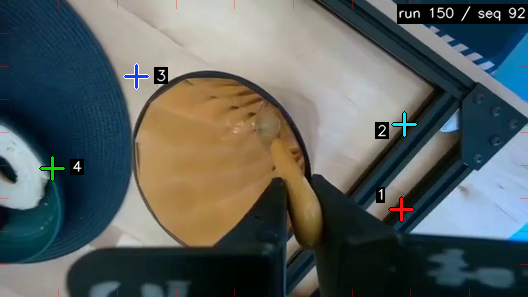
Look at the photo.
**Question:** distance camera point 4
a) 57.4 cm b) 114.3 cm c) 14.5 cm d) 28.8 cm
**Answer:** d)

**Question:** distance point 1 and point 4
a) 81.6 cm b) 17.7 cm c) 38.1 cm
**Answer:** c)

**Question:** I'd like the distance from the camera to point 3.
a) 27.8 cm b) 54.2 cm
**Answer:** a)

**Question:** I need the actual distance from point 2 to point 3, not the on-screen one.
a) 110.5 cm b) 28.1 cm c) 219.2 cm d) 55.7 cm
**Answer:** b)

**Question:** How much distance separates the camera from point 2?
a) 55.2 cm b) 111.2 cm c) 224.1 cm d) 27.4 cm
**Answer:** d)

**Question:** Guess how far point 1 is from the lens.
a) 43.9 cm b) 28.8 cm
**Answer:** b)

